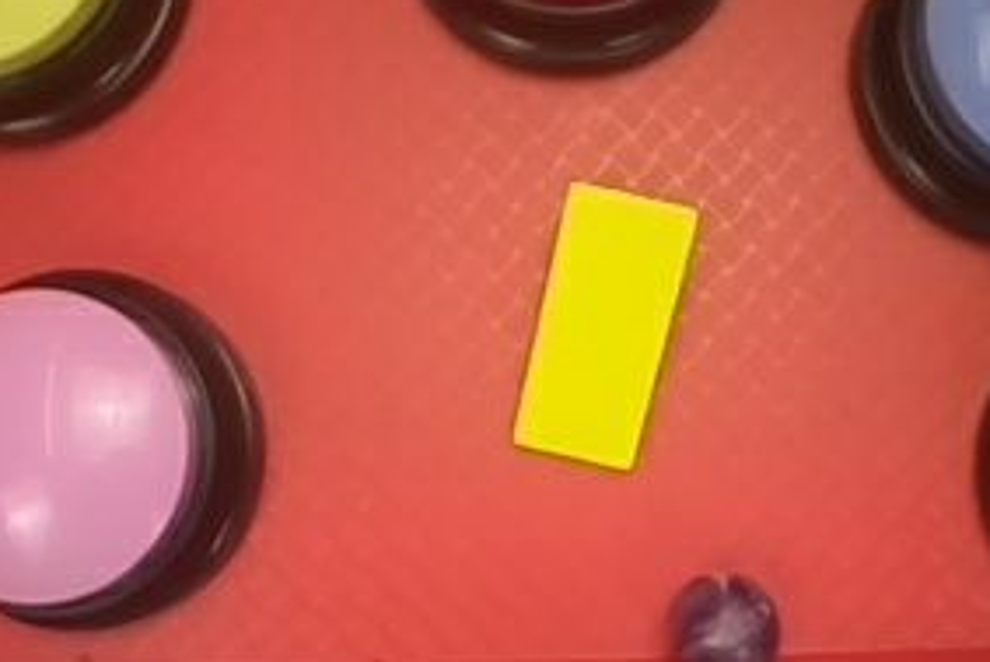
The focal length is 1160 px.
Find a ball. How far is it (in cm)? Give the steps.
Position in the image: (725, 625)
Endpoints: (669, 632), (778, 632)
Span in pixels = 778 - 669 = 109 px
Real span ≈ 2.5 cm
Depth = focal length * real span / span in pixels = 1160 * 2.5 / 109 = 26.6 cm
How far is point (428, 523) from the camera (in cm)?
28.4
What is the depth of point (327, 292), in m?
0.287
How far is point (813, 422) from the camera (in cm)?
28.7
